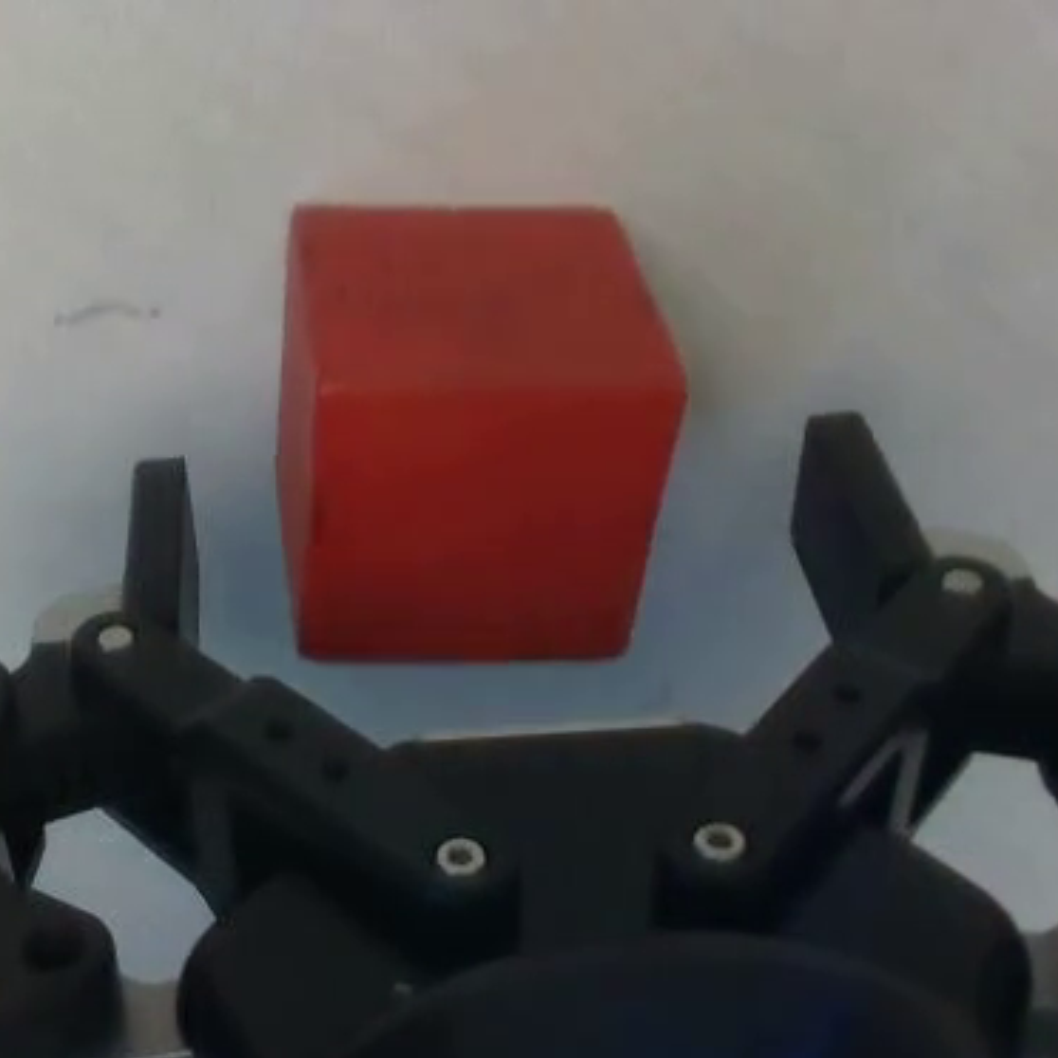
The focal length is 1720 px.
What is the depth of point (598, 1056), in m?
0.114
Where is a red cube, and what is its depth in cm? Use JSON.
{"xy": [482, 362], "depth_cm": 22.6}
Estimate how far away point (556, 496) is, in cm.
23.4
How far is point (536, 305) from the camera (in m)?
0.237
